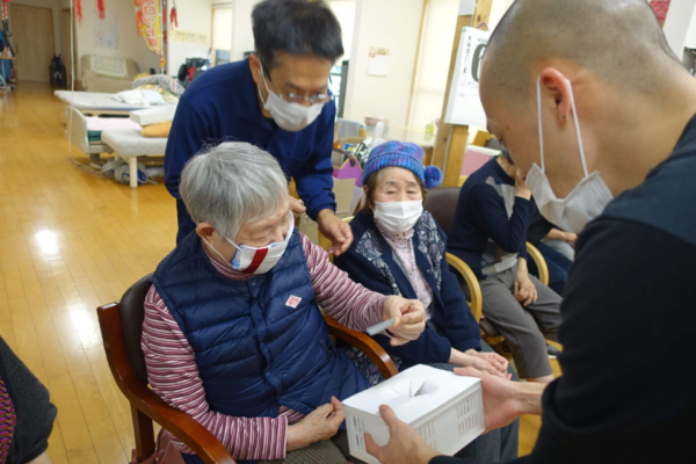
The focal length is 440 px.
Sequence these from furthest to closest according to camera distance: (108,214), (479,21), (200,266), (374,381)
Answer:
(108,214)
(479,21)
(374,381)
(200,266)

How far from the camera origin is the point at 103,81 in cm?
1114

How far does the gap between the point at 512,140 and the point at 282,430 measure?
95 cm

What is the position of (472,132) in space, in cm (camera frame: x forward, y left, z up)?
(664, -188, 149)

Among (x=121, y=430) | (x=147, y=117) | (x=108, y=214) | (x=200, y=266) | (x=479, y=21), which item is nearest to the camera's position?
(x=200, y=266)

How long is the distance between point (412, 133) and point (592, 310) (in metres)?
5.74

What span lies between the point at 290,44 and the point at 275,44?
0.05m

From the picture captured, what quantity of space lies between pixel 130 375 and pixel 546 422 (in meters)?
1.04

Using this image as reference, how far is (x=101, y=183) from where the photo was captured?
5.28 m

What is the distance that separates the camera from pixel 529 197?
221cm

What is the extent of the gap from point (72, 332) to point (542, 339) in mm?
2566

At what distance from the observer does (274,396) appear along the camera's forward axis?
1303mm

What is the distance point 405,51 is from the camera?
675 centimetres

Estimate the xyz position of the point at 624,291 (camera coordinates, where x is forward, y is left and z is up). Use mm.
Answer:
(503, -316, -68)

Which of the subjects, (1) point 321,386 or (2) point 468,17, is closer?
(1) point 321,386

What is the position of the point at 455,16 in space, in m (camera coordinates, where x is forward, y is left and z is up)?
(6.14, -1.49, 3.00)

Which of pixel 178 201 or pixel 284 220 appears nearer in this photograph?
pixel 284 220

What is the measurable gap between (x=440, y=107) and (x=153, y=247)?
4721 mm

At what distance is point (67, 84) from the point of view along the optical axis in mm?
14688

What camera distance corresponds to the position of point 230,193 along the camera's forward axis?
1163mm

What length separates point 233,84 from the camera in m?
1.59

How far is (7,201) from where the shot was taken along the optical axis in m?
4.34

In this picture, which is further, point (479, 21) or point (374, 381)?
point (479, 21)
